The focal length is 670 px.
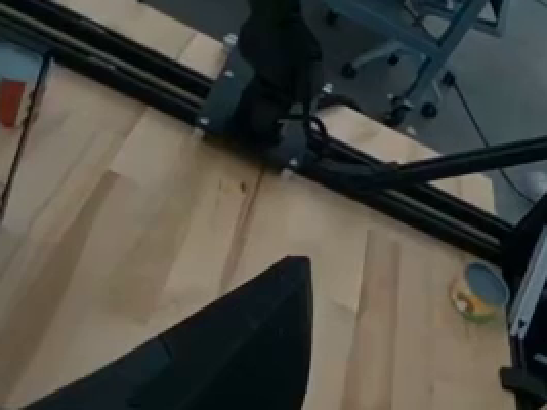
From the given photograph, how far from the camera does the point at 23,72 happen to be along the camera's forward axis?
655mm

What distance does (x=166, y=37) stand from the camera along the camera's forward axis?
870 mm

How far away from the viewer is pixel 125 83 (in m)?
0.772

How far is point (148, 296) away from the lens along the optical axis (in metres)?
0.608

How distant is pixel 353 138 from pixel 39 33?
383mm

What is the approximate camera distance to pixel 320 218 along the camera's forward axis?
0.765 m

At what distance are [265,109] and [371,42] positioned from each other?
2356 mm

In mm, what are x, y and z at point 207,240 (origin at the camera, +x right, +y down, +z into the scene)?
(-59, 34, 677)

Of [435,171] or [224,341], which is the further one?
[435,171]

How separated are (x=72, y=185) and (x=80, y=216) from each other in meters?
0.036

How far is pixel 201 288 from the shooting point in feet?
2.083

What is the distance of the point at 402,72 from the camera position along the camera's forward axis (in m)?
2.902

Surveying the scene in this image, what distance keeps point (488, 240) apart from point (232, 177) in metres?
0.342

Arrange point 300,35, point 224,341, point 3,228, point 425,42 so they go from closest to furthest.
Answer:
point 224,341
point 3,228
point 300,35
point 425,42

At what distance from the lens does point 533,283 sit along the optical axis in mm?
772

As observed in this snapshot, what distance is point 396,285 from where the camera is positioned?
73.6cm

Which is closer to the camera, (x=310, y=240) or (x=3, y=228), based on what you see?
(x=3, y=228)

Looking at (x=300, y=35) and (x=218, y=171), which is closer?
(x=300, y=35)

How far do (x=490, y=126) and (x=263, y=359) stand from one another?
118.28 inches

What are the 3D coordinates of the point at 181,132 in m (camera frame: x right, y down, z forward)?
(-0.096, -0.081, 0.768)

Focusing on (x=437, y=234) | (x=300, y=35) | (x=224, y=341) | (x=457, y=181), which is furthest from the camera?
(x=457, y=181)

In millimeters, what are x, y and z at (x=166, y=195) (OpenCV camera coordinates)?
(-100, -10, 695)

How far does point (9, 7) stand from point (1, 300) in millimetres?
374
